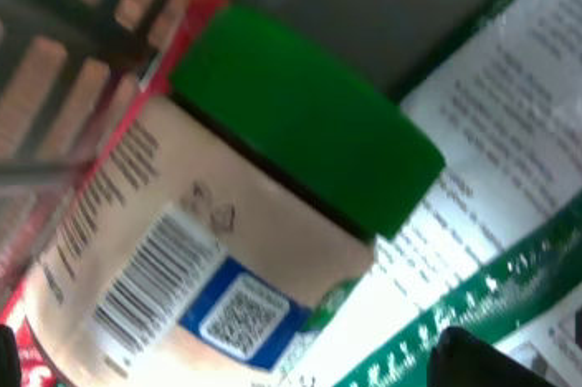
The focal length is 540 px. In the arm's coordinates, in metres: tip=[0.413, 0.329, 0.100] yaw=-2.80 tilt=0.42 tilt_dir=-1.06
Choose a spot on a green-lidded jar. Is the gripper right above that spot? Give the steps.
Green-lidded jar: at (232, 199)
Where the gripper would land: (216, 342)
Gap right in the image ≈ 0.002 m
Gap up in the image ≈ 0.028 m
Image right, in the arm's axes = (cos(yaw), sin(yaw)) = (cos(-2.80), sin(-2.80)) = (-0.942, -0.335)
Image up, in the arm's axes = (-sin(yaw), cos(yaw)) = (0.335, -0.942)
Move = gap right * image right + gap up * image up = 0.002 * (-0.942, -0.335) + 0.028 * (0.335, -0.942) = (0.007, -0.027) m
Goal = tip + move = (0.413, 0.329) + (0.007, -0.027) = (0.420, 0.302) m
Length of the move = sqrt(0.007^2 + (-0.027)^2) = 0.028 m
Lined up (within 0.02 m)? 0.028 >= 0.02, so no
